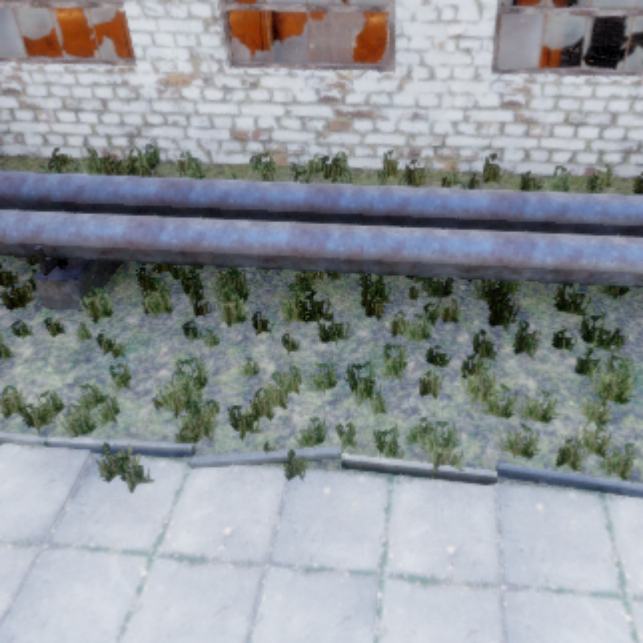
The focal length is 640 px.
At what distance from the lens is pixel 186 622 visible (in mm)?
5555

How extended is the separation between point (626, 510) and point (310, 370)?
3.59m

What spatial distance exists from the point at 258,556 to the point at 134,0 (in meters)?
8.89

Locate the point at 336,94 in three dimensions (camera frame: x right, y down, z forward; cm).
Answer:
(29, -396, 1070)

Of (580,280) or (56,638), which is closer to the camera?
(56,638)

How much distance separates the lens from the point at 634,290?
27.2 feet

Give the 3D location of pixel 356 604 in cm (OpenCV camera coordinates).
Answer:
(32, 225, 549)

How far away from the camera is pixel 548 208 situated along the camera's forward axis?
25.5ft

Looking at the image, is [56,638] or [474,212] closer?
[56,638]

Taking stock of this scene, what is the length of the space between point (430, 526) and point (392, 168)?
691 centimetres

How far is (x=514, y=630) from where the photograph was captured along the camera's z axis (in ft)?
17.2

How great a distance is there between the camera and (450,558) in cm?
573

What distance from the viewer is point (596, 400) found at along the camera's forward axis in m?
6.91

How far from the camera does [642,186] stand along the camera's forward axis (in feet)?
32.7

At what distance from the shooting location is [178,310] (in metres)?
8.65

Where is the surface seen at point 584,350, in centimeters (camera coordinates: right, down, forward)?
(318, 32, 751)

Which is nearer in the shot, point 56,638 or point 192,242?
point 56,638

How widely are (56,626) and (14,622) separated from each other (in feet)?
1.15

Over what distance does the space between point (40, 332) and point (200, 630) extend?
458cm

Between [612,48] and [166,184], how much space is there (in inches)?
444

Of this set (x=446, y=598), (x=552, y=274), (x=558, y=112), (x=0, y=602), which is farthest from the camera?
(x=558, y=112)

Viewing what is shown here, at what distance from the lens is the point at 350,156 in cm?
1141

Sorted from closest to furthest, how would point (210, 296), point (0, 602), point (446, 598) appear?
point (446, 598) → point (0, 602) → point (210, 296)
